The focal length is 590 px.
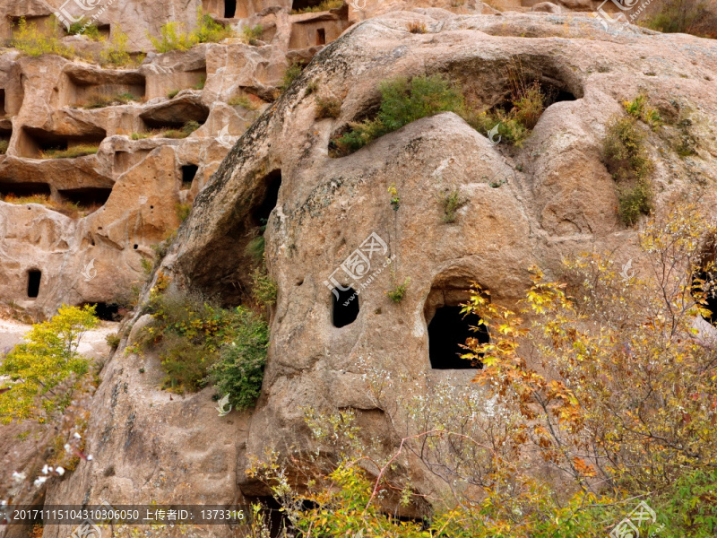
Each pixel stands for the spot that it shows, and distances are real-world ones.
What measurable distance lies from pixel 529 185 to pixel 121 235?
13022 mm

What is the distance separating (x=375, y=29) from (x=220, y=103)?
9462 mm

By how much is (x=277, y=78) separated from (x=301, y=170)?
12.5 m

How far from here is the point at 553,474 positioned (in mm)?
6668

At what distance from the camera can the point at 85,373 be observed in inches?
467

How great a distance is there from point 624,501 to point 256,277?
7198 millimetres

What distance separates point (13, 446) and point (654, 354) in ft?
39.5

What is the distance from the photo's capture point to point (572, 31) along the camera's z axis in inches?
437

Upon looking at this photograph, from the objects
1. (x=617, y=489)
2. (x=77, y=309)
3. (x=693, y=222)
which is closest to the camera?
(x=617, y=489)

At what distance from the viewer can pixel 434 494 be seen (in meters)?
7.17

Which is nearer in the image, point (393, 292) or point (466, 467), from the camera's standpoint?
point (466, 467)

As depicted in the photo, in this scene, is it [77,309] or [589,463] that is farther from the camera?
[77,309]

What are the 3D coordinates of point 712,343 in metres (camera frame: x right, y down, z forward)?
(3.48, 0.74, 5.82)

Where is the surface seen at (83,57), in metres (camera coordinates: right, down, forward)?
(-11.11, -8.53, 24.02)

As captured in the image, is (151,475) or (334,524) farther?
(151,475)

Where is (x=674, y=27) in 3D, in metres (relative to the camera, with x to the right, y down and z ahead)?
(8.89, -6.80, 16.69)

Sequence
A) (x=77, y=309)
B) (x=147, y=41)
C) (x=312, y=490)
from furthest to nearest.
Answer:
(x=147, y=41) > (x=77, y=309) > (x=312, y=490)

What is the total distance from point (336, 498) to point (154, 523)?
2.97 metres

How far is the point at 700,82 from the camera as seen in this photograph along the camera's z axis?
973cm

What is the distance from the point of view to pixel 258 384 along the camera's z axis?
367 inches

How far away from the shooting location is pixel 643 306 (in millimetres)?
6316

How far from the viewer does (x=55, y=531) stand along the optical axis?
31.0ft

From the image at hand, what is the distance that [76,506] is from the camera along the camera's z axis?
937 cm
